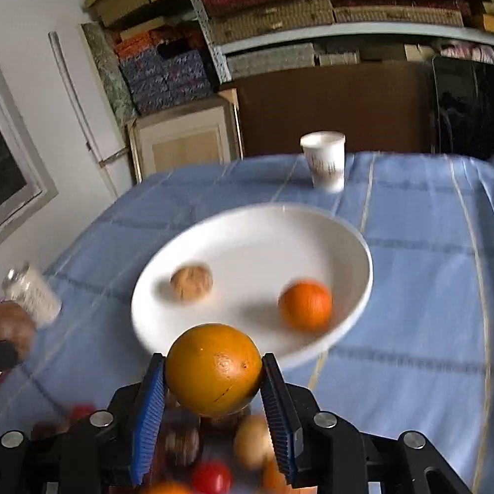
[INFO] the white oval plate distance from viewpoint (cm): 38.4
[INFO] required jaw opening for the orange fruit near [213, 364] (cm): 3.5
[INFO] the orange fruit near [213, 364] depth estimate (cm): 10.3
